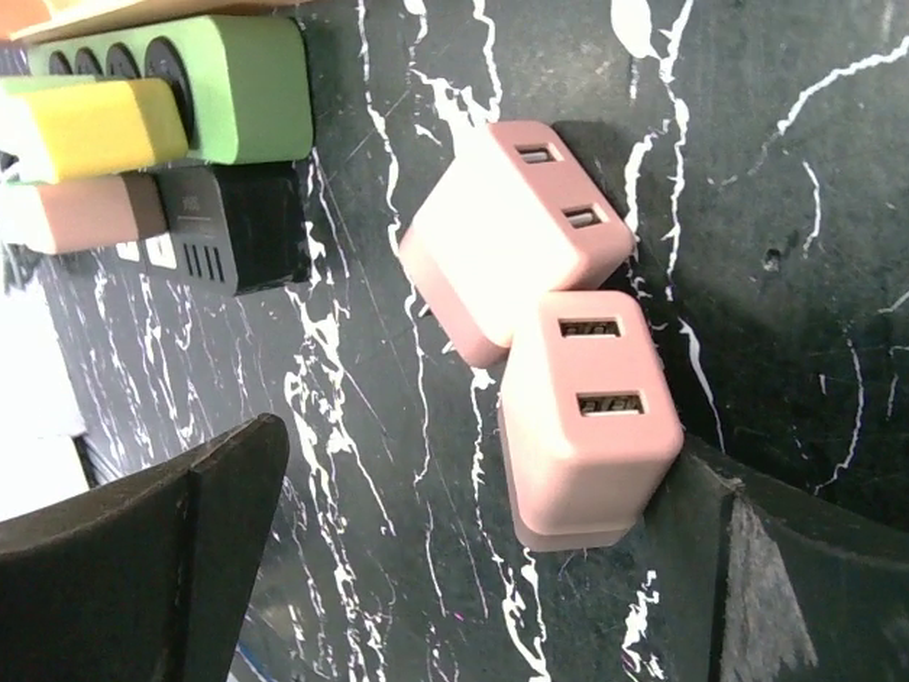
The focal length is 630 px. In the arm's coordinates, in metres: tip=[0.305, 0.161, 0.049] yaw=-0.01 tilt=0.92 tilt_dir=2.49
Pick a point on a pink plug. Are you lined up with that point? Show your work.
Pink plug: at (517, 235)
Where the gripper would land if it went straight down: (555, 383)
Error right in the picture ≈ 0.010 m (as if seen from straight overhead; perspective puts the point's pixel left of the landing spot)
Error up in the picture ≈ 0.046 m
Picture right, in the arm's axes = (cos(yaw), sin(yaw)) = (cos(-0.01), sin(-0.01)) = (1.000, -0.010)
Picture up, in the arm's axes = (-sin(yaw), cos(yaw)) = (0.010, 1.000)
Move = error right × picture right + error up × picture up = 0.010 × (1.000, -0.010) + 0.046 × (0.010, 1.000) = (0.010, 0.046) m
Goal = tip + move = (0.305, 0.161) + (0.010, 0.046) = (0.315, 0.207) m
Distance to move = √(0.010² + 0.046²) = 0.047 m
Lined up (within 0.02 m)? 0.047 ≥ 0.02, so no
